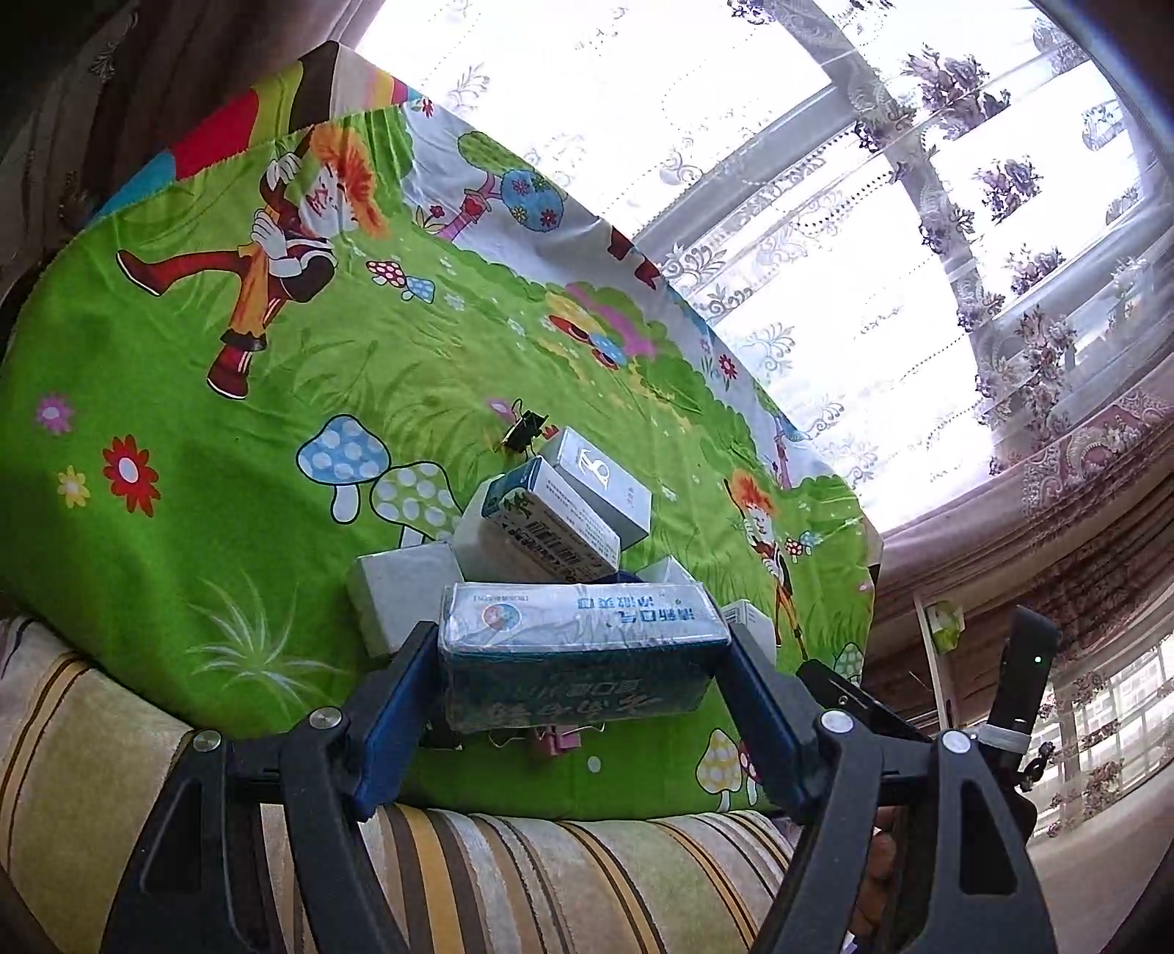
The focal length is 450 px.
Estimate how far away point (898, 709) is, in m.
1.307
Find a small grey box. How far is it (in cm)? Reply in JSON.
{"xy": [593, 475], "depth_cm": 29.1}
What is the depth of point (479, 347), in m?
0.333
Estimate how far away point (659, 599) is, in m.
0.113
